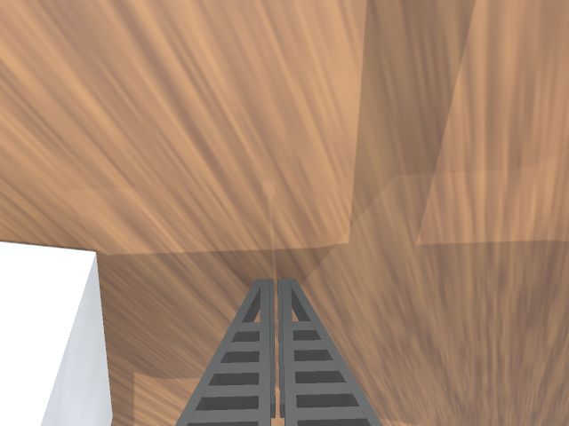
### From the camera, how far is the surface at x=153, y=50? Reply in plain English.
6.8 centimeters or so.

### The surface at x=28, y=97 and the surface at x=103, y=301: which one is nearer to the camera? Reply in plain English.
That's the surface at x=28, y=97.

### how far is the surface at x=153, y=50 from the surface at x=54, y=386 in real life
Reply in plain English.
The distance is about 6.4 centimeters.

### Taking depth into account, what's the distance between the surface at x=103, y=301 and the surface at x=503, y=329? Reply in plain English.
12.6 centimeters

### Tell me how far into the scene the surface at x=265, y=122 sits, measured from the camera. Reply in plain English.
It's 7.9 centimeters away.

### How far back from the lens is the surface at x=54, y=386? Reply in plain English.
Estimated at 8.1 centimeters.

